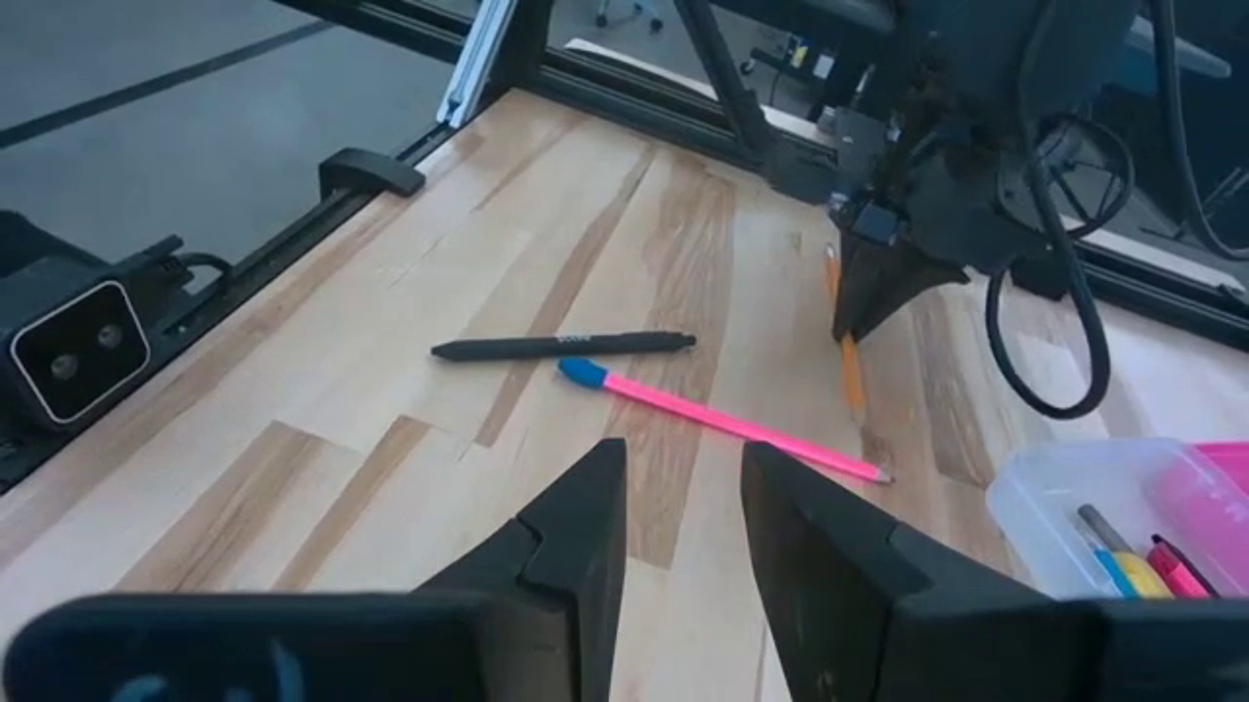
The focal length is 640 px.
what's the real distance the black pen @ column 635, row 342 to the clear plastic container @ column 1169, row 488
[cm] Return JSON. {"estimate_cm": 30.9}
